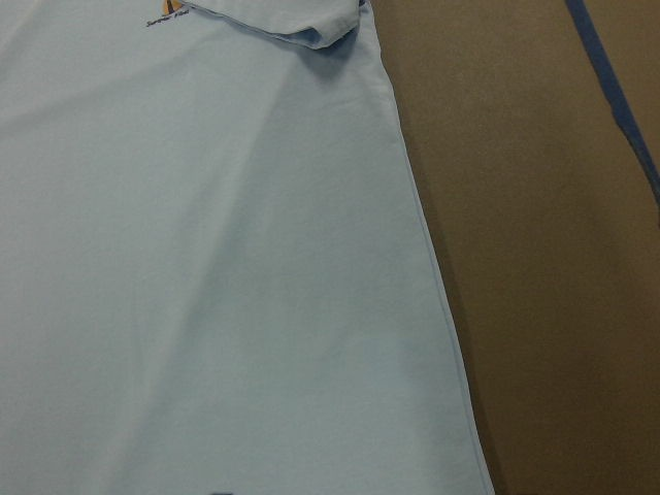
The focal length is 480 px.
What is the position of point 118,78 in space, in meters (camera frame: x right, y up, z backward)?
(-0.174, 0.137, -0.389)

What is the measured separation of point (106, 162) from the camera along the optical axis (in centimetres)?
36.5

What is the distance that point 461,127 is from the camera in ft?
0.98

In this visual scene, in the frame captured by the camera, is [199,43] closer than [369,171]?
No

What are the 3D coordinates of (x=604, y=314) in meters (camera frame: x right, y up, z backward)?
(0.141, -0.035, -0.245)

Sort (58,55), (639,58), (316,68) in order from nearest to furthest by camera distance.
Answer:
(639,58) → (316,68) → (58,55)

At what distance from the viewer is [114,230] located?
0.34m

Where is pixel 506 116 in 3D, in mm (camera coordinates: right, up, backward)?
(107, 80, -292)

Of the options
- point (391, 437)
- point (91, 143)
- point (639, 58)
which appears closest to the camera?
point (391, 437)

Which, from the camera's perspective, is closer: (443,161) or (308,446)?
(308,446)

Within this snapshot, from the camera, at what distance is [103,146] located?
371 millimetres

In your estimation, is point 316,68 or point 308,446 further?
point 316,68

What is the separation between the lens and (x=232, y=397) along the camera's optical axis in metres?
0.28

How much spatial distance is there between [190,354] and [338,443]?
0.11 metres

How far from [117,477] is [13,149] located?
0.926ft

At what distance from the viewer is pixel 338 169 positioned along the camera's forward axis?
1.019ft

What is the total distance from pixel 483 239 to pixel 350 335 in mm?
94

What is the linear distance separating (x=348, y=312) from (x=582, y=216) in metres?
0.14

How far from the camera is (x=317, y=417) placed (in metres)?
0.27

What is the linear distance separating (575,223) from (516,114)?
0.08 meters

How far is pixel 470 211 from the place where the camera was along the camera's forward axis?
0.28 m

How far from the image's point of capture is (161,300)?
1.037ft

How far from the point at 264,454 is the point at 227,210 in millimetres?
155
